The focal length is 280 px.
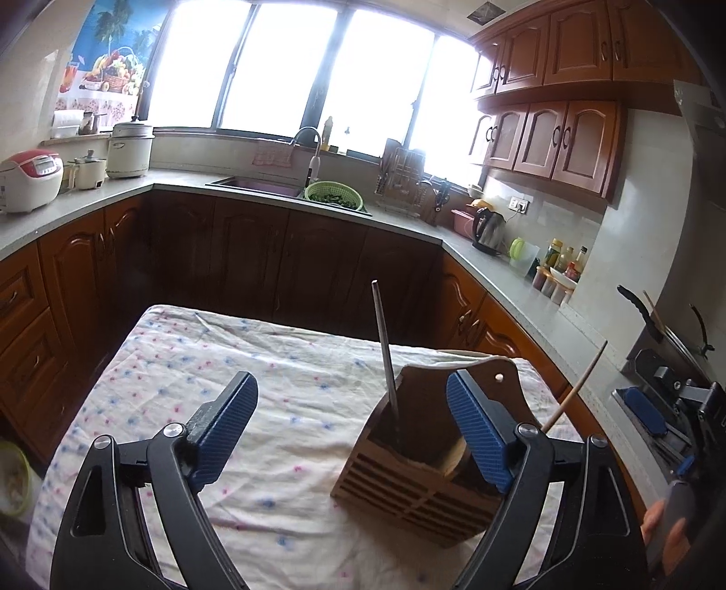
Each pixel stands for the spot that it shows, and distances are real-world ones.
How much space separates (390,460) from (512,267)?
1.31 metres

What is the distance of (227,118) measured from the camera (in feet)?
4.97

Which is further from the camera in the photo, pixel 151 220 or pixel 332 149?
pixel 332 149

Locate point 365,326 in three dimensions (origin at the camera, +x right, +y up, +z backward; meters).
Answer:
(0.083, -0.148, -1.459)

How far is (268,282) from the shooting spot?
1308 millimetres

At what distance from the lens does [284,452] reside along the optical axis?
0.26m

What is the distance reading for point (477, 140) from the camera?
1.47 meters

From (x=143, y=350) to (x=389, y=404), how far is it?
0.34 m

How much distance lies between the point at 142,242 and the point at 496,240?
1791mm

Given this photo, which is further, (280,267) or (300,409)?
(280,267)

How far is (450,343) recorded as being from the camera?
1.05 metres

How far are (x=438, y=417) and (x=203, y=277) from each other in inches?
52.76

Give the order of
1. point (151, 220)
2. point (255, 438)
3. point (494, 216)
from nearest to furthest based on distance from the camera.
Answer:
point (255, 438)
point (151, 220)
point (494, 216)

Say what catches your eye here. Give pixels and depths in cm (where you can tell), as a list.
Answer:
- wooden utensil holder (422, 458)
- grey counter (500, 271)
- wooden stick (576, 391): 16.2 cm
- dark pan (645, 313)
- thin metal utensil handle (385, 349)
- rice cooker (30, 179)

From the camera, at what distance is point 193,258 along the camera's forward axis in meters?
1.21

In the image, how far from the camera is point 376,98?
5.063 ft

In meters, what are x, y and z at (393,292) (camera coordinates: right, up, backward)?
(0.217, 0.028, -1.371)

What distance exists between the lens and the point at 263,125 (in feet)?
5.17
